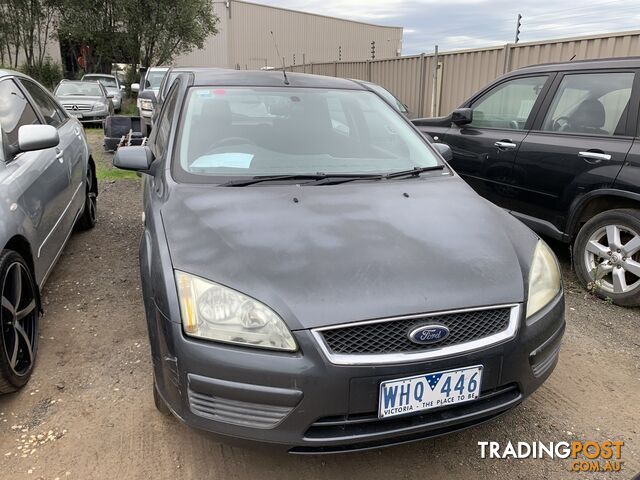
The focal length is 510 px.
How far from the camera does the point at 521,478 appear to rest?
2.21 meters

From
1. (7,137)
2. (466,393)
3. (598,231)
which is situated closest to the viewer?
(466,393)

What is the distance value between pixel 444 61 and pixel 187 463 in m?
10.6

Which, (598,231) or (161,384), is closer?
(161,384)

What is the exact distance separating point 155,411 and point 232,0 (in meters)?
32.4

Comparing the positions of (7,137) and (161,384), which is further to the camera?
(7,137)

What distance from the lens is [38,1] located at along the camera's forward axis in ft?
65.9

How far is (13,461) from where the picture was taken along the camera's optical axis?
223 cm

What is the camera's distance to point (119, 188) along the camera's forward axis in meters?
7.25

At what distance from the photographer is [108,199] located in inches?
262

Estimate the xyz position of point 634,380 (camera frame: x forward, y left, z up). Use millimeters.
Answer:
(2957, -1819, -812)

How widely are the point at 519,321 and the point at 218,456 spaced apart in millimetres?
1421

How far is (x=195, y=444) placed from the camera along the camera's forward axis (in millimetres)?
2348

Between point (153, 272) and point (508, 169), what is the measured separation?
353cm

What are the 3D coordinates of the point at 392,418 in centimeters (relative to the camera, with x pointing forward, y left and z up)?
(187, -26, -65)

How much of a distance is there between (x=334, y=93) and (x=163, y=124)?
1220mm

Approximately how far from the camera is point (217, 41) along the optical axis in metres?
30.9

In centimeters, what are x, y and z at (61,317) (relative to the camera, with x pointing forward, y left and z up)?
(350, 177, -53)

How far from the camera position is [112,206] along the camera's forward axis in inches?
249

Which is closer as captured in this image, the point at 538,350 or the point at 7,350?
the point at 538,350

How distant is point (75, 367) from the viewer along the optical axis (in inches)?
115

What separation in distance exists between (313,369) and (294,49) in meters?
34.9

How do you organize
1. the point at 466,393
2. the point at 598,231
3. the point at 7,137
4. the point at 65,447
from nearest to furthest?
the point at 466,393 < the point at 65,447 < the point at 7,137 < the point at 598,231
